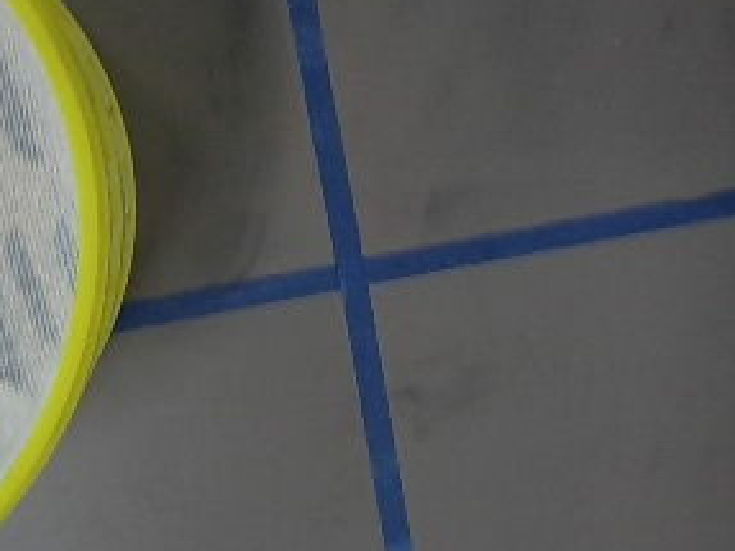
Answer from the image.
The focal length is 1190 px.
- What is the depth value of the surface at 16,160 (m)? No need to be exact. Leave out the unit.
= 0.32
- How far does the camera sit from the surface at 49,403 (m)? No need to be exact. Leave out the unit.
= 0.29
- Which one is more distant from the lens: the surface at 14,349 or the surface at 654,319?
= surface at 654,319
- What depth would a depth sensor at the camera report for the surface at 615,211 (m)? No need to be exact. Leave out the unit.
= 0.44
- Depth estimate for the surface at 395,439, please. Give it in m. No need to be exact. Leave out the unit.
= 0.43
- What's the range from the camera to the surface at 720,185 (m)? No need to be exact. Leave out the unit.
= 0.44
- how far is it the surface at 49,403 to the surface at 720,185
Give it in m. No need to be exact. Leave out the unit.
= 0.26
